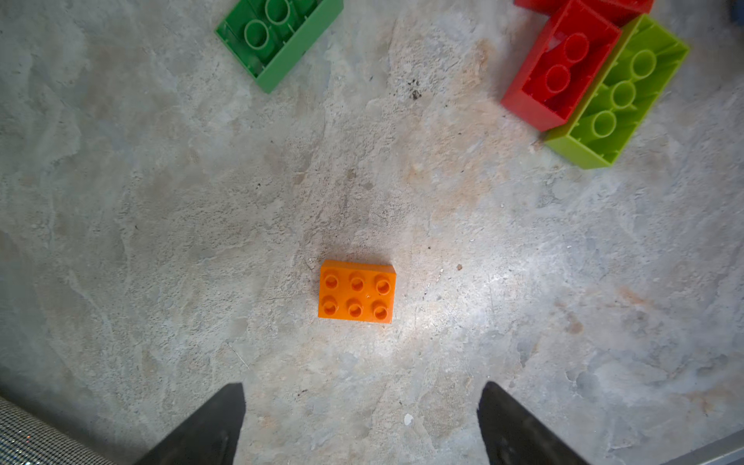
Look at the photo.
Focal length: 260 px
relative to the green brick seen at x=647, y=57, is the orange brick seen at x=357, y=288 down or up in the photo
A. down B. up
A
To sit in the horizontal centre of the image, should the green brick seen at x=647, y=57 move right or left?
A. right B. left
B
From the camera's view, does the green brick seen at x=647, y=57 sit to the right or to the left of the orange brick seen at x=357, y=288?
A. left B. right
B
